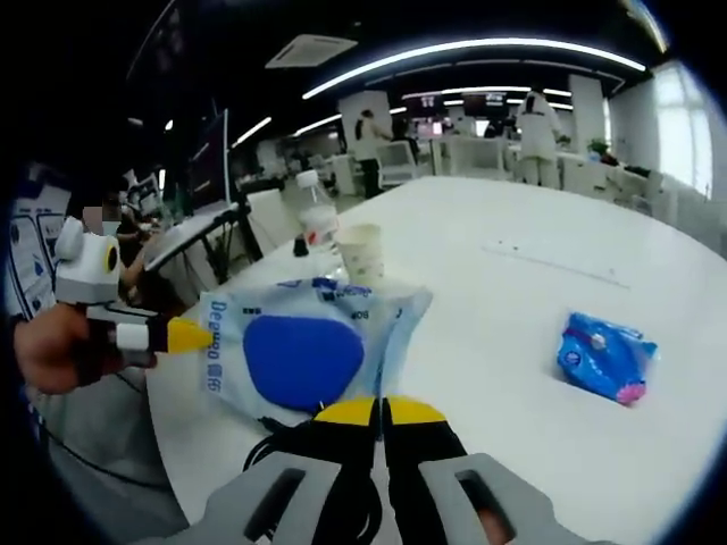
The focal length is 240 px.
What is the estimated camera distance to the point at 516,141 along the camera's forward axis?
2.30 metres

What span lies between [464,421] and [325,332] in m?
0.14

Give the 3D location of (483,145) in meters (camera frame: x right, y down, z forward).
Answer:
(0.964, -1.230, 1.729)

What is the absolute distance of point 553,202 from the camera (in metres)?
0.56

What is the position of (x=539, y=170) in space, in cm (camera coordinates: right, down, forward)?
(182.7, -126.0, 200.2)

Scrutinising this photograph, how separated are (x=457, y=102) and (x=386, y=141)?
1.24m

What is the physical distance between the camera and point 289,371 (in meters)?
0.17

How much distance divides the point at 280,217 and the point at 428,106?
2.69 m

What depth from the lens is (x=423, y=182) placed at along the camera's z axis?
0.94m

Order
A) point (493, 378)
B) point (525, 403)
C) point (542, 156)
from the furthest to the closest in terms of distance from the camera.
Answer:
1. point (542, 156)
2. point (493, 378)
3. point (525, 403)

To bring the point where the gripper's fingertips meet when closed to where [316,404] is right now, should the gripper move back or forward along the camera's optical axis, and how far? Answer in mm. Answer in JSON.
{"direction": "forward", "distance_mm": 25}

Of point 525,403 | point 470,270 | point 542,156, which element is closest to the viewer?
point 525,403

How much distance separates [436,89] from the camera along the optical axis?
3.66 metres

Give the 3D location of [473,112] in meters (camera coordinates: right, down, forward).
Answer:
(1.306, -2.281, 2.411)

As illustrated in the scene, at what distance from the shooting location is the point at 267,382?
0.17m

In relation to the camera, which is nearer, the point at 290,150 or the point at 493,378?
the point at 493,378

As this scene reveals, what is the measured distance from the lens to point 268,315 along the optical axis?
0.20m

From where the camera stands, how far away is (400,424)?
0.263 feet

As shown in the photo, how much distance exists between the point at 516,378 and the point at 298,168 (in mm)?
5421

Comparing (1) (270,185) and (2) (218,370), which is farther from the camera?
(1) (270,185)

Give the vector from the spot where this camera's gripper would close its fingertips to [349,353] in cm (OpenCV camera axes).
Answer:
(-3.0, -0.6, 3.6)

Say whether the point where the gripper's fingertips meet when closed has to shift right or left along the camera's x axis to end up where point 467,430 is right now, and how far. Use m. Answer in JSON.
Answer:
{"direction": "right", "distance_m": 0.066}

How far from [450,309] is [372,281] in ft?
0.39

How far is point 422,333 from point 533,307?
151mm

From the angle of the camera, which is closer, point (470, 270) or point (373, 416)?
point (373, 416)

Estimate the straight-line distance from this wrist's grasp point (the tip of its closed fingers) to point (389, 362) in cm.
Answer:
2.5

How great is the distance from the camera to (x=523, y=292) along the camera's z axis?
28.6 centimetres
